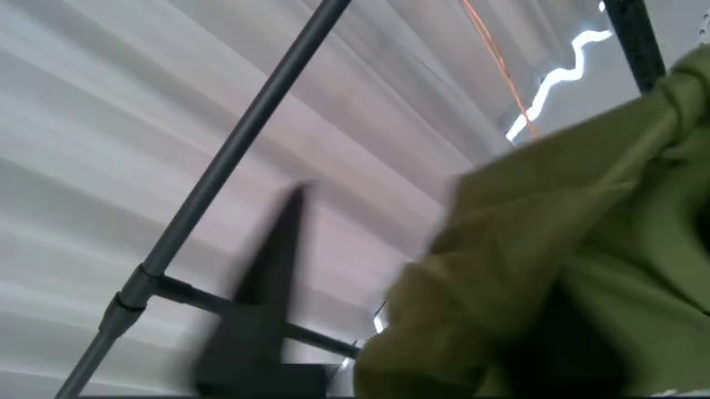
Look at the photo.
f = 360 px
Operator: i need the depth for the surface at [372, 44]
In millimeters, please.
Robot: 1039mm
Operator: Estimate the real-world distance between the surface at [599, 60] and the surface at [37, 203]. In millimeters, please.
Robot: 1850mm
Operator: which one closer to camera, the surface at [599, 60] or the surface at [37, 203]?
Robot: The surface at [37, 203]
